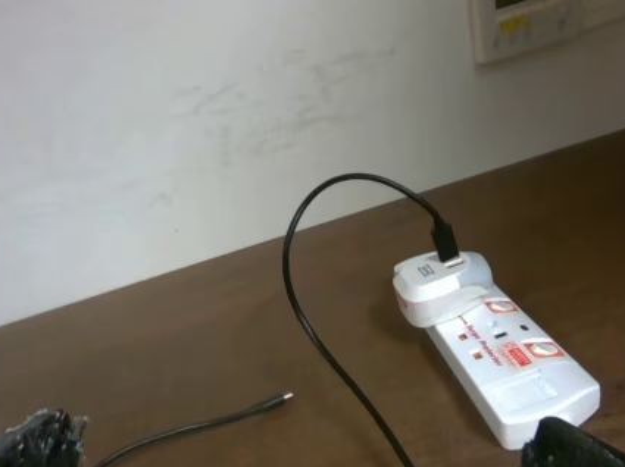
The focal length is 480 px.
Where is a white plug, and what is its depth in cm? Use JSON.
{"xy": [443, 288], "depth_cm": 34.5}
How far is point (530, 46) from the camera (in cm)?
57.6
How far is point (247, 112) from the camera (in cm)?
56.4
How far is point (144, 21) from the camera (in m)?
0.508
